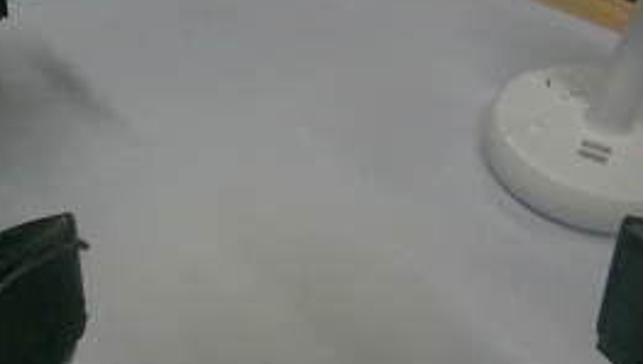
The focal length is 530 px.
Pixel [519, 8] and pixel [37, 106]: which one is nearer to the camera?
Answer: pixel [37, 106]
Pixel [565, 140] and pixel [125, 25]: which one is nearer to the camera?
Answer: pixel [565, 140]
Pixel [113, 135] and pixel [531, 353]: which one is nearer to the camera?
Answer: pixel [531, 353]
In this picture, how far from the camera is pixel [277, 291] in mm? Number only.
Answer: 251
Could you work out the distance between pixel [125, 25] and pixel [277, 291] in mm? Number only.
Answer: 289
